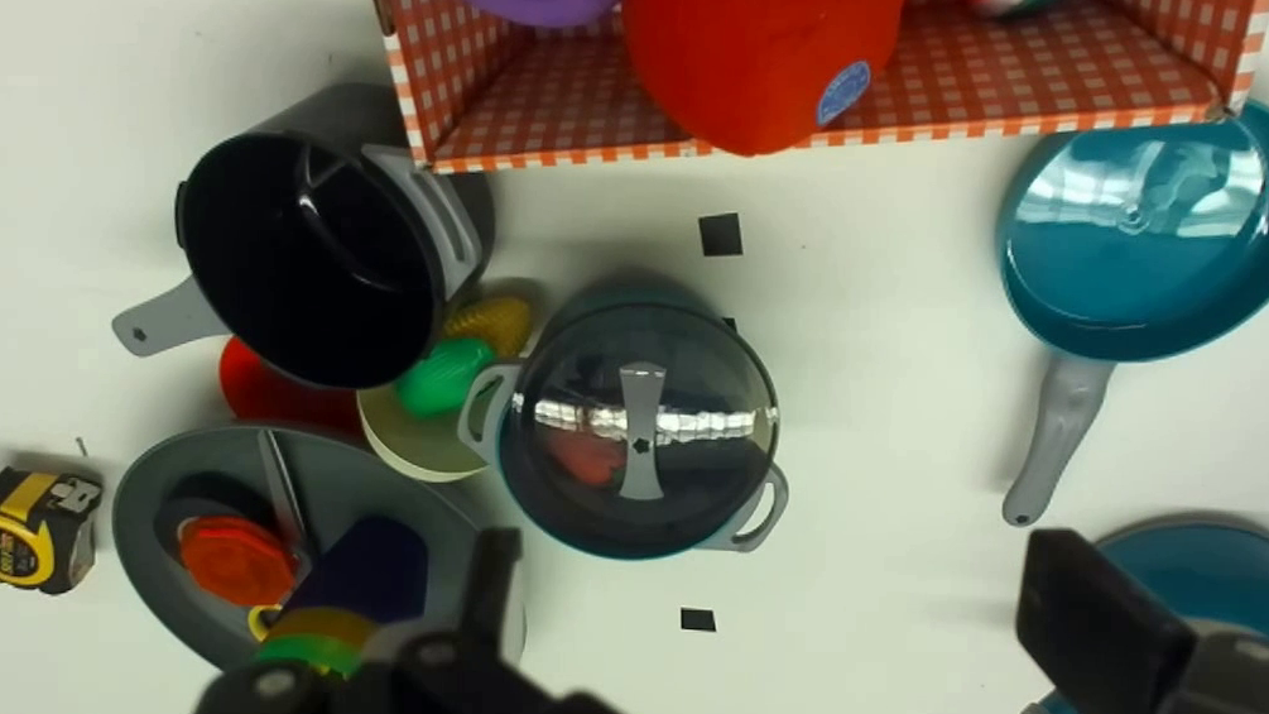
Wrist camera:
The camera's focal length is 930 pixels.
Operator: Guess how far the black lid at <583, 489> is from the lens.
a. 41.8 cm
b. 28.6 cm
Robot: a.
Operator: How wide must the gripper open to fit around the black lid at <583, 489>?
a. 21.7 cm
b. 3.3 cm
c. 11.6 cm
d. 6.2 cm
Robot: c.
